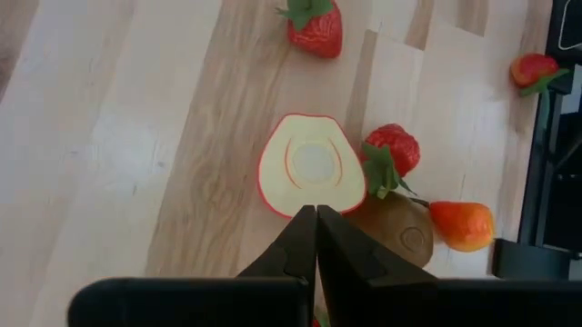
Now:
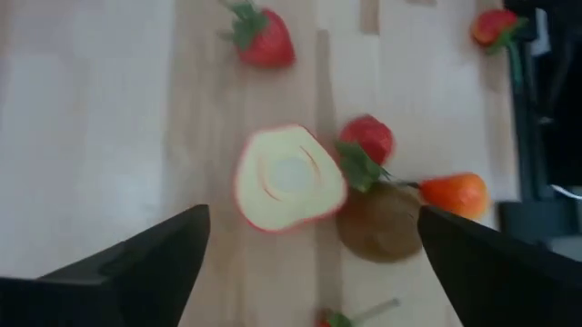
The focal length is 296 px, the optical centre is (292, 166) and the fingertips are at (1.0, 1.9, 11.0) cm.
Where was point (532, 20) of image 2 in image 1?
[571, 75]
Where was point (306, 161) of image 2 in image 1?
[332, 154]
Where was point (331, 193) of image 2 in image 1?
[349, 191]
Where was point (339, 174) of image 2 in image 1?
[361, 176]
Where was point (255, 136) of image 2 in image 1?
[287, 116]
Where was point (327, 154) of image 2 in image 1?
[353, 153]
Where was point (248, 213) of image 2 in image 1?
[266, 191]
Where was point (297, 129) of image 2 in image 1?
[329, 121]
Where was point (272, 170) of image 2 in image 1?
[297, 154]
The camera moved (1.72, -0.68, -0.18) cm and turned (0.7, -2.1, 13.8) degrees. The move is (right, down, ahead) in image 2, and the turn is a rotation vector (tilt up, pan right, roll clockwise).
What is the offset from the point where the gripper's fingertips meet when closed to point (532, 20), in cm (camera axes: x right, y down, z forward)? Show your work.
In image 1: (571, 75)
Lens distortion: small
Corrected for the turn = (571, 75) rotated by (-0.7, 2.1, -13.8) degrees = (560, 9)
Disparity in x = 560 - 532 = 28 px
Pixels from centre = 560 - 292 = 268 px
Depth = (focal length · move right - pixels from centre · move ahead) / disparity = (296 · 1.72 - 268 · (-0.18)) / 28 = (509.12 - (-48.24)) / 28 = 557.36 / 28 = 19.9 cm
Right of the camera ≈ 16.4 cm
Down from the camera ≈ -10.0 cm
From the fingertips = (right, down, depth) - fingertips = (16.4, -10.0, 19.9) - (1.0, 1.9, 11.0) = (15.4, -11.9, 8.9) cm
Between the fingers? no
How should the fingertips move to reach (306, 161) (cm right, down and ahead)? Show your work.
In image 1: (332, 154)
Lens distortion: small
Corrected for the turn = (332, 154) rotated by (-0.7, 2.1, -13.8) degrees = (339, 147)
Disparity in x = 339 - 306 = 33 px
Pixels from centre = 339 - 292 = 47 px
Depth = (focal length · move right - pixels from centre · move ahead) / disparity = (296 · 1.72 - 47 · (-0.18)) / 33 = (509.12 - (-8.46)) / 33 = 517.58 / 33 = 15.7 cm
Right of the camera = (x - centre x) · depth / focal length = (306 - 292) · 15.7 / 296 = 0.7 cm
Down from the camera = (y - centre y) · depth / focal length = (161 - 166) · 15.7 / 296 = -0.3 cm
From the fingertips = (right, down, depth) - fingertips = (0.7, -0.3, 15.7) - (1.0, 1.9, 11.0) = (-0.3, -2.2, 4.7) cm
Between the fingers? no
